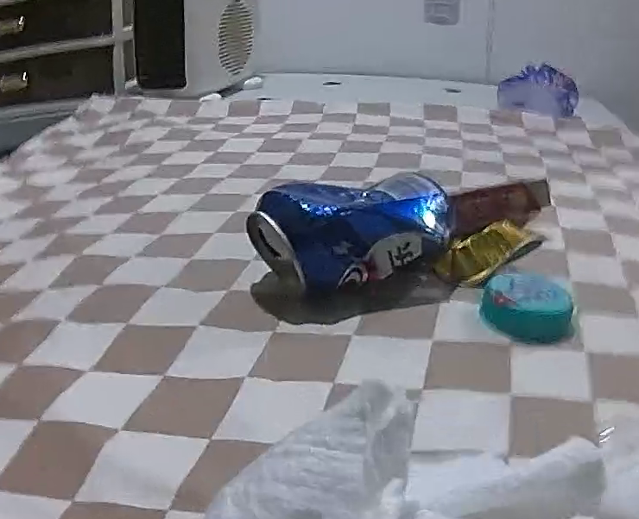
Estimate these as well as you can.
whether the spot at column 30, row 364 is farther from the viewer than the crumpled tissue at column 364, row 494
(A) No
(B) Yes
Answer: B
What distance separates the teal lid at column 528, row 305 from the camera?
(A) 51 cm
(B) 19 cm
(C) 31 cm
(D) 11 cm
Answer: C
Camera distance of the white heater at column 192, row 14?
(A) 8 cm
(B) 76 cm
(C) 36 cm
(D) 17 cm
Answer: B
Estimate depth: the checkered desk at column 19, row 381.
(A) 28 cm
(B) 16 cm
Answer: A
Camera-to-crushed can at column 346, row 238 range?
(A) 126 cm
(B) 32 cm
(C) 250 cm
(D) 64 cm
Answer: B
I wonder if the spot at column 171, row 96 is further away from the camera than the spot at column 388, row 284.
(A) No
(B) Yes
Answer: B
